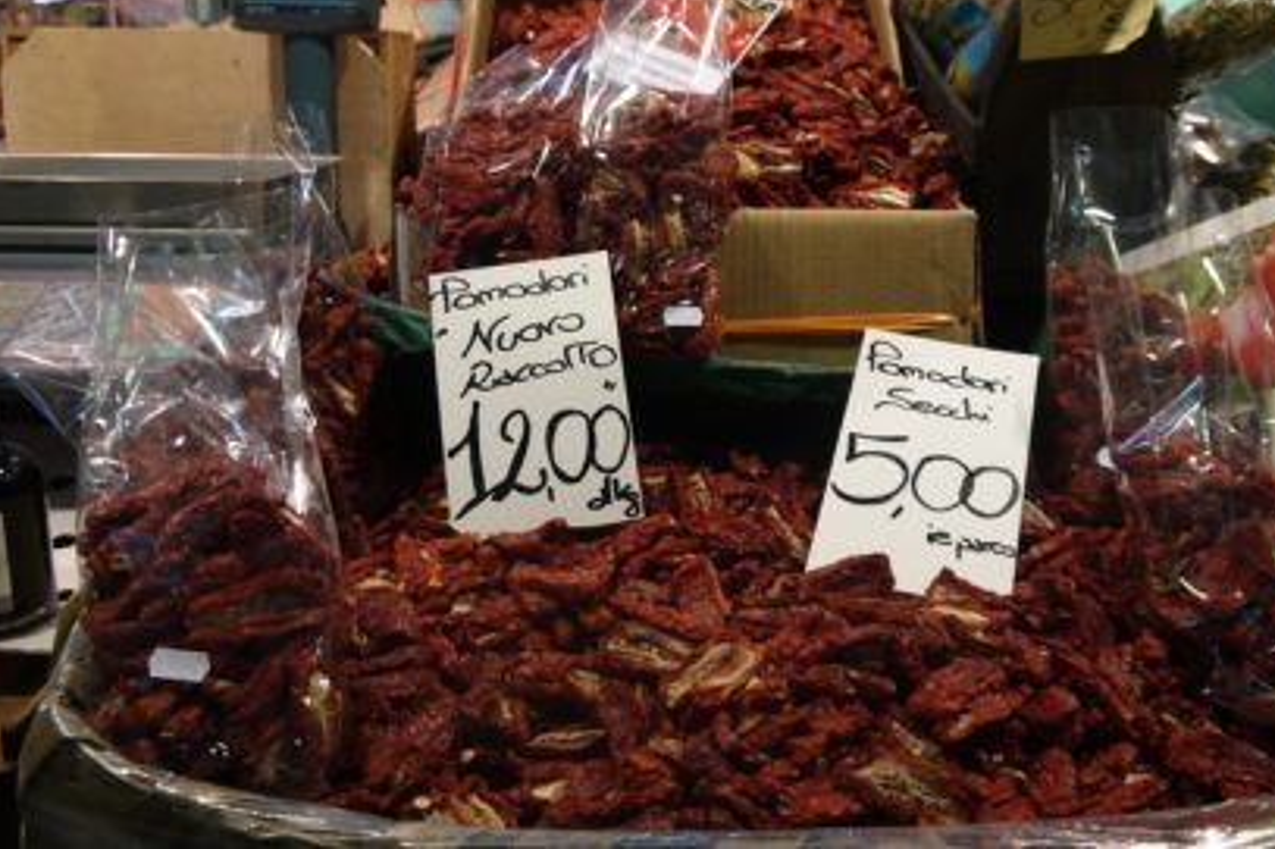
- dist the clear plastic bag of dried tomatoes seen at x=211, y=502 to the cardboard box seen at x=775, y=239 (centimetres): 48.3
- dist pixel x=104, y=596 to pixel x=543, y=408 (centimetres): 31.4
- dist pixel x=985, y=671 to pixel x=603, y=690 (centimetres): 20.9
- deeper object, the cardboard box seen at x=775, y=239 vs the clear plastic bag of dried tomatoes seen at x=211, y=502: cardboard box
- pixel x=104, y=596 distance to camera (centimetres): 114.1
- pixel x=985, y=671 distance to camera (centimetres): 118.8
